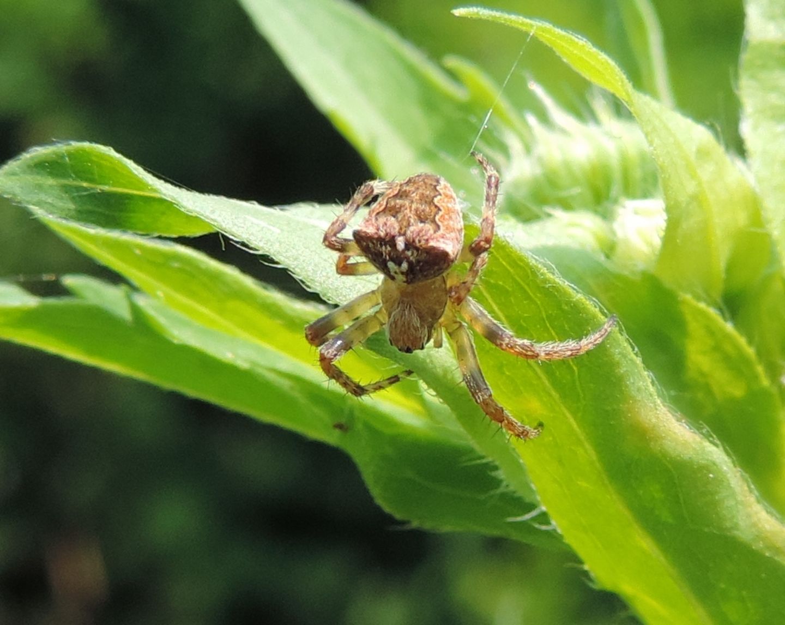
Q1. What's the range from the camera to the green leaf located at (686,174)? A rough figure will do. Write numbers in words.
A1. Two inches.

Q2. How far into the scene is point (626,500), counting from the camera? A rough figure will do. Write numbers in words.
A2. Two inches.

Q3. Estimate depth: point (573,491). A rough figure will do. Write numbers in words.
A3. Two inches.

